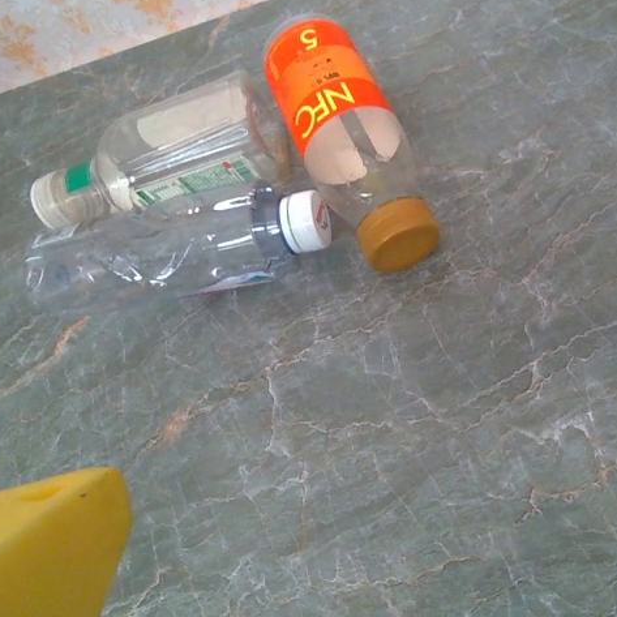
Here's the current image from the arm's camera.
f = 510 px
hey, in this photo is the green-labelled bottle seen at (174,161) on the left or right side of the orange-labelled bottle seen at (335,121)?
left
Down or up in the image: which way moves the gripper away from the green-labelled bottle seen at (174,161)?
down
